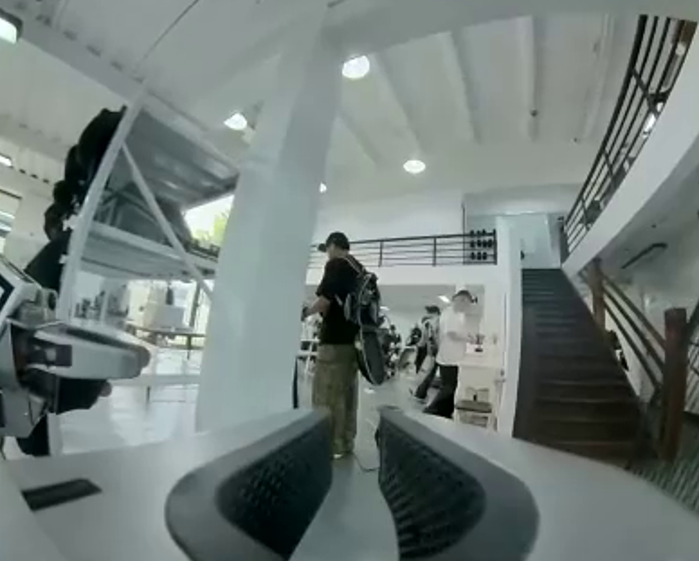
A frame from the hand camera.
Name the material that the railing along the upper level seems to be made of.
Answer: Dark-painted metal
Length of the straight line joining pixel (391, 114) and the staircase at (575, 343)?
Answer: 5.49m.
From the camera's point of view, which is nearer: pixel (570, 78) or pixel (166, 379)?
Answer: Pixel (166, 379).
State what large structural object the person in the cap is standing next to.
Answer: The person in the cap is standing next to a thick white pillar.
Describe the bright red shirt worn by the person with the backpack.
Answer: The shirt worn by the person with the backpack is black, not red.
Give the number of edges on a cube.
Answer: Twelve edges
